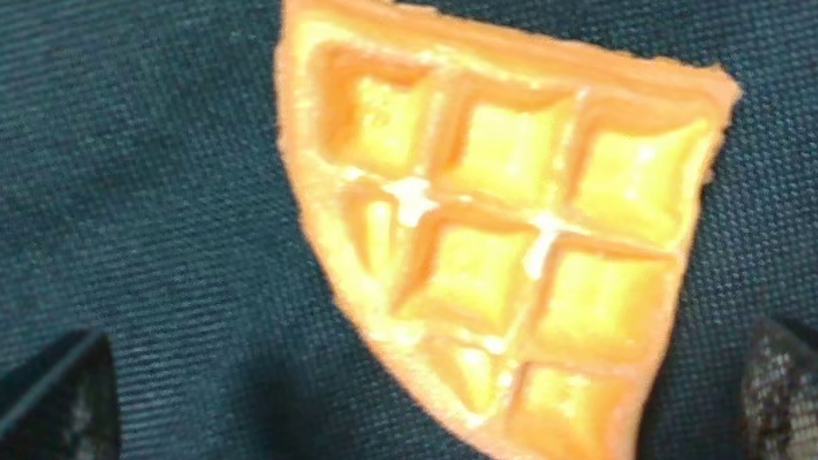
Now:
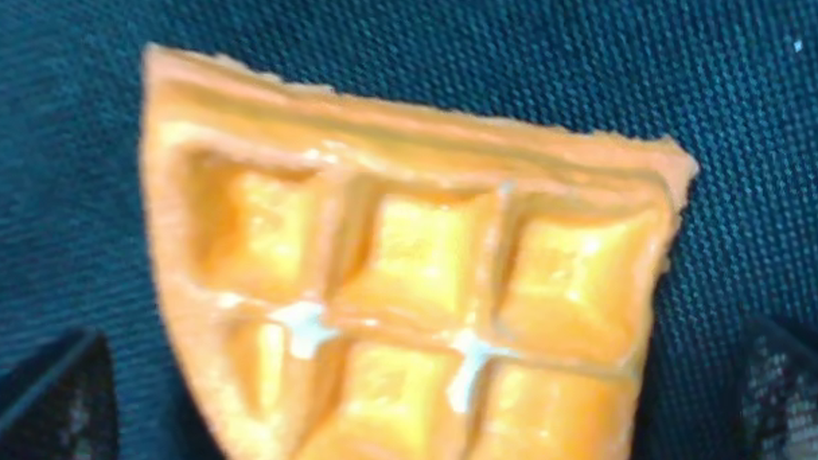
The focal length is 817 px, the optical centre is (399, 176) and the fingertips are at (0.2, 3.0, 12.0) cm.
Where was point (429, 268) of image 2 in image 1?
[511, 164]
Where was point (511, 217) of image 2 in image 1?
[585, 119]
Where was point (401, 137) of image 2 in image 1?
[495, 49]
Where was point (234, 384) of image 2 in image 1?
[351, 245]
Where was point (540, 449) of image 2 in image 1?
[596, 319]
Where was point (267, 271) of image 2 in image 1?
[378, 156]
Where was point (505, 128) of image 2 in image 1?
[580, 49]
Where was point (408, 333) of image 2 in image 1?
[495, 210]
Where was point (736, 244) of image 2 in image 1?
[767, 169]
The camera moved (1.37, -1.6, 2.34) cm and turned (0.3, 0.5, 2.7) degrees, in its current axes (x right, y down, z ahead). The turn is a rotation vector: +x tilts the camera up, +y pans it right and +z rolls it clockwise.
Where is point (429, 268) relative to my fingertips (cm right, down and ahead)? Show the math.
Match in image 1: (511, 164)
Lens distortion: small
Corrected for the turn = (511, 164) rotated by (-0.3, -0.5, -2.7) degrees = (503, 163)
Parallax in y = 163 − 268 = -105 px
Pixels from centre = 163 − 176 = -13 px
Depth = (focal length × move down − pixels from centre × move ahead) ÷ parallax = (817 × (-1.6) − (-13) × 2.34) ÷ (-105) = (-1307.2 − (-30.42)) ÷ (-105) = -1276.78 ÷ (-105) = 12.2 cm
Right of the camera = (x − centre x) × depth ÷ focal length = (429 − 399) × 12.2 ÷ 817 = 0.4 cm
Down from the camera = (y − centre y) × depth ÷ focal length = (268 − 176) × 12.2 ÷ 817 = 1.4 cm
From the fingertips = (right, down, depth) − fingertips = (0.4, 1.4, 12.2) − (0.2, 3.0, 12.0) = (0.2, -1.6, 0.2) cm
If I closed now, would that point be between the fingertips? maybe
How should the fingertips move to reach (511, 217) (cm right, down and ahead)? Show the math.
Match in image 1: (585, 119)
Lens distortion: small
Corrected for the turn = (585, 119) rotated by (-0.3, -0.5, -2.7) degrees = (575, 115)
Parallax in y = 115 − 217 = -102 px
Pixels from centre = 115 − 176 = -61 px
Depth = (focal length × move down − pixels from centre × move ahead) ÷ parallax = (817 × (-1.6) − (-61) × 2.34) ÷ (-102) = (-1307.2 − (-142.74)) ÷ (-102) = -1164.46 ÷ (-102) = 11.4 cm
Right of the camera = (x − centre x) × depth ÷ focal length = (511 − 399) × 11.4 ÷ 817 = 1.6 cm
Down from the camera = (y − centre y) × depth ÷ focal length = (217 − 176) × 11.4 ÷ 817 = 0.6 cm
From the fingertips = (right, down, depth) − fingertips = (1.6, 0.6, 11.4) − (0.2, 3.0, 12.0) = (1.4, -2.4, -0.6) cm
If I closed now, would that point be between the fingertips? no
